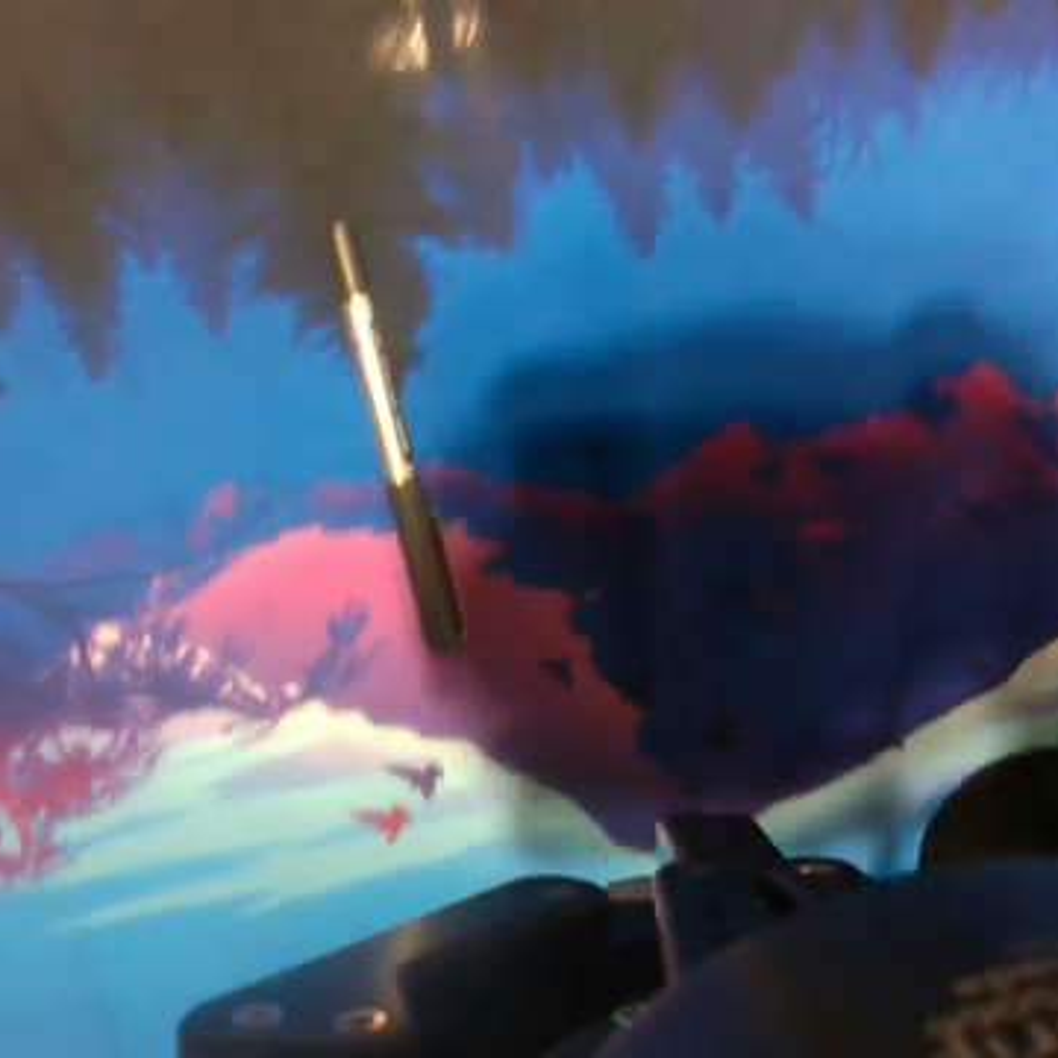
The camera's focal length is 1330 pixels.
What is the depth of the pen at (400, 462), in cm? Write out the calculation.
Actual size ~ 13.8 cm
Opposite edges: (338, 221), (448, 648)
Apparent size = sqrt((448 - 338)**2 + (648 - 221)**2) = 441 px
Distance = focal length * actual size / apparent size = 1330 * 13.8 / 441 = 41.6 cm
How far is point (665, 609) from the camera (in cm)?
42.8
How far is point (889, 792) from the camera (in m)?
0.447
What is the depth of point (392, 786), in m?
0.443
